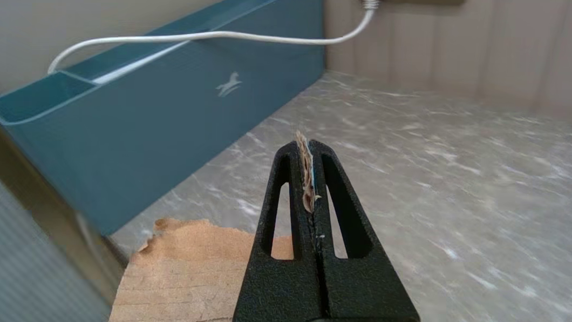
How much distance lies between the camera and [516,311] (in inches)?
11.91

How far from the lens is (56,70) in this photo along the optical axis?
1.487ft

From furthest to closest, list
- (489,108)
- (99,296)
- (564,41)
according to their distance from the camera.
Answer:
(99,296) → (489,108) → (564,41)

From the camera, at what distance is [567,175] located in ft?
1.35

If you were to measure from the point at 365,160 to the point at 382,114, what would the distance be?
120mm

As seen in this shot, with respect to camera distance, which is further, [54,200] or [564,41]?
[54,200]

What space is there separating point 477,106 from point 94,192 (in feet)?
1.80

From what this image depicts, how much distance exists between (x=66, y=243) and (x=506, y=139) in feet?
2.33

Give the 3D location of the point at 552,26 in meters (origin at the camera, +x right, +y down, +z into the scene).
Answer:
(0.326, -0.164, 0.441)

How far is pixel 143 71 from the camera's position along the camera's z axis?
1.324 feet

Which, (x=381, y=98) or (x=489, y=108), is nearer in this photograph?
(x=489, y=108)

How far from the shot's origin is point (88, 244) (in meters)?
0.62

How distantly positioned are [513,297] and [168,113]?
41.7 cm

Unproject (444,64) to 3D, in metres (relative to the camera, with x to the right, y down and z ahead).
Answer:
(0.246, -0.151, 0.558)

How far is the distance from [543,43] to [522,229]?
253 mm

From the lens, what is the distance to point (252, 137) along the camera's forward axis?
0.57 metres

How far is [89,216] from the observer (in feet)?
1.35

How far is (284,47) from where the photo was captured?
586 mm

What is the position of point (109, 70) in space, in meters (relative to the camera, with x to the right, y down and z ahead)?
(-0.256, -0.131, 0.501)

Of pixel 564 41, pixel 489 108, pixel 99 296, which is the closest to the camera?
pixel 564 41

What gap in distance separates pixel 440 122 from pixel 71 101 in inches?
18.88

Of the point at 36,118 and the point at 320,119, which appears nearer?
the point at 36,118

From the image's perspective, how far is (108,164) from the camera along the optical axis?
16.06 inches
